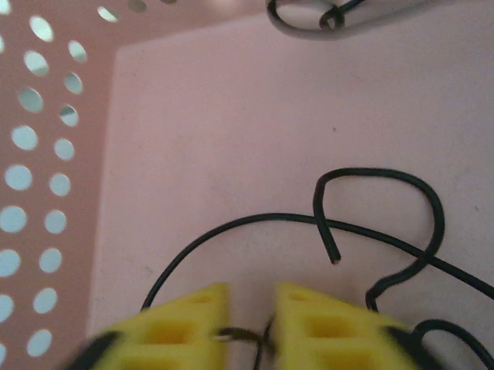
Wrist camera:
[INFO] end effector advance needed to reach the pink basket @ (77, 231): 3.9 cm.
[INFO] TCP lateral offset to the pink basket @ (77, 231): 7.5 cm left.
